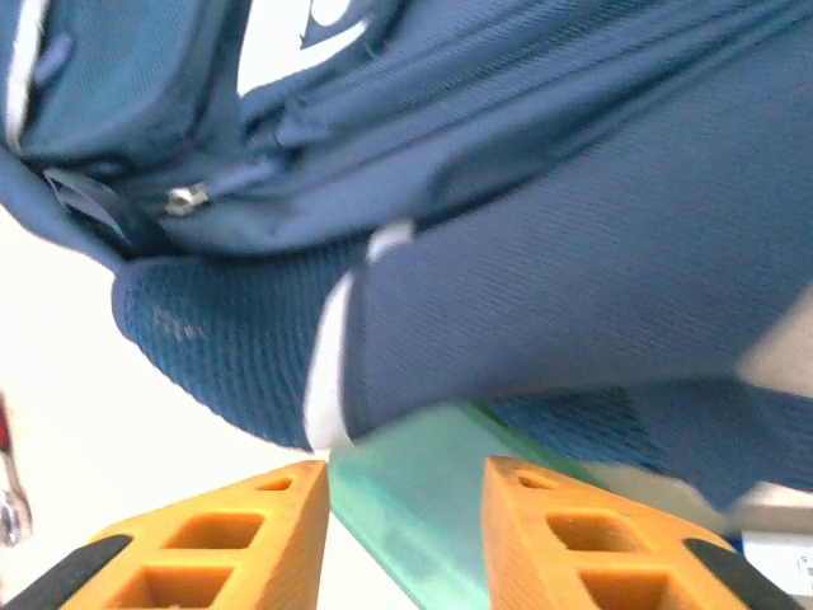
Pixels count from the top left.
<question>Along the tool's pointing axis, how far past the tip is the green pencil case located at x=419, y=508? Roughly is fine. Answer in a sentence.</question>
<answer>Measured along the approach axis, the fingertips are short of the green pencil case located at x=419, y=508 by 6 cm.</answer>
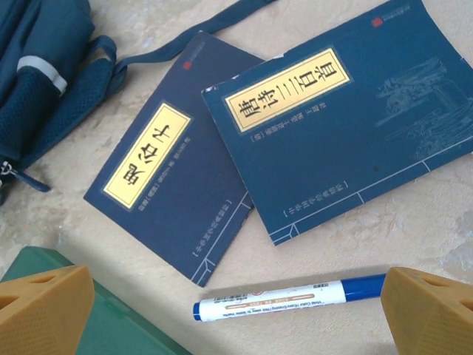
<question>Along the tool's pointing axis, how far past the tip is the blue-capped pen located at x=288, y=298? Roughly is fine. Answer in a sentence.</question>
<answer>Measured along the approach axis, the fingertips are short of the blue-capped pen located at x=288, y=298 by 7 cm.</answer>
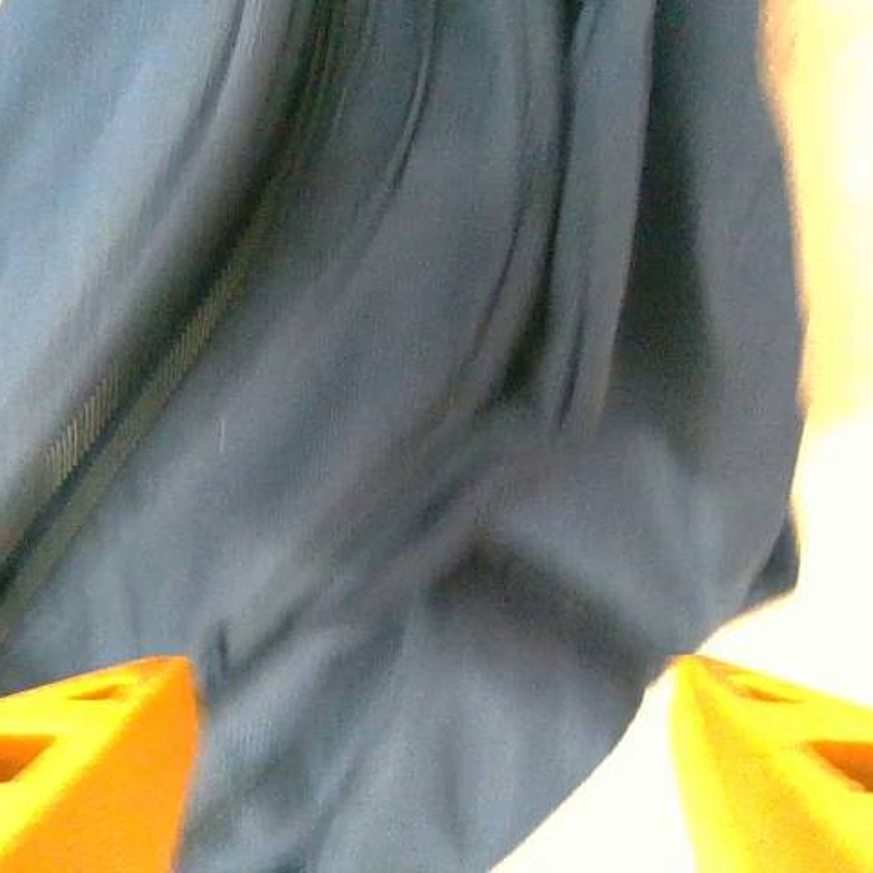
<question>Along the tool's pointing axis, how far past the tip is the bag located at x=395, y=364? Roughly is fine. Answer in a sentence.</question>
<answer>Measured along the approach axis, the fingertips are short of the bag located at x=395, y=364 by 5 cm.</answer>
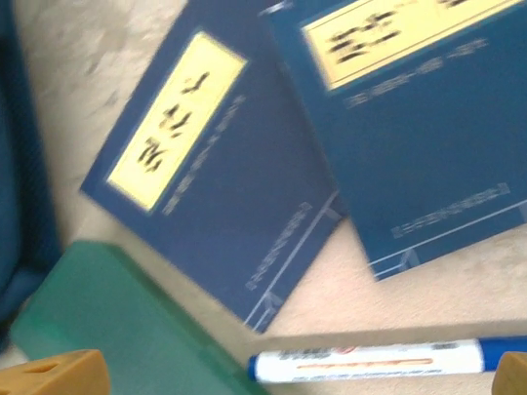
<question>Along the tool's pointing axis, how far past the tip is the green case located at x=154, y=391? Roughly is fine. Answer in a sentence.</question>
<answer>Measured along the approach axis, the fingertips are short of the green case located at x=154, y=391 by 6 cm.</answer>
